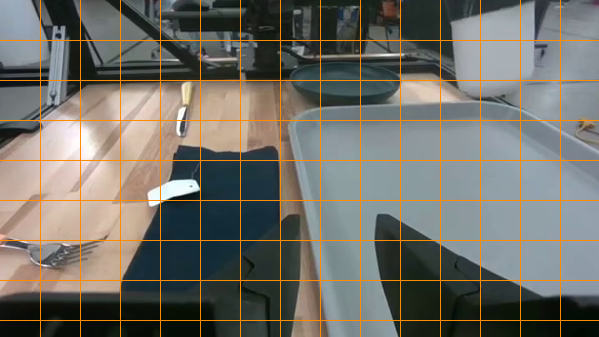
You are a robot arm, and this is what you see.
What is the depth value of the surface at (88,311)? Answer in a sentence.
In camera coordinates, the surface at (88,311) has a depth of 36 millimeters.

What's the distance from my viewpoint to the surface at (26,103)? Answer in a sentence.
The surface at (26,103) appears at a camera distance of 574 millimeters.

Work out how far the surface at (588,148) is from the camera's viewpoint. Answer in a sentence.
The camera is separated from the surface at (588,148) by 373 millimeters.

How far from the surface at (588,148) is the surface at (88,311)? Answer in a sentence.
Going straight from the surface at (88,311) to the surface at (588,148) covers 495 millimeters.

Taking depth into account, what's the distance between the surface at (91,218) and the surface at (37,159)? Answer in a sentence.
The estimated distance from the surface at (37,159) to the surface at (91,218) is 170 millimeters.

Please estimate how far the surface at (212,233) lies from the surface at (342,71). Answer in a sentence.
As the crow flies, the surface at (212,233) to the surface at (342,71) is 466 millimeters.

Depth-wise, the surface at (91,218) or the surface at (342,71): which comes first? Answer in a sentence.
In the comparison between the surface at (91,218) and the surface at (342,71), the closer to the camera is the surface at (91,218).

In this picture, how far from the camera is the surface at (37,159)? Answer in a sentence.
The distance between the lens and the surface at (37,159) is 415 millimeters.

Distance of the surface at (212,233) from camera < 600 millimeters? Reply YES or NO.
YES

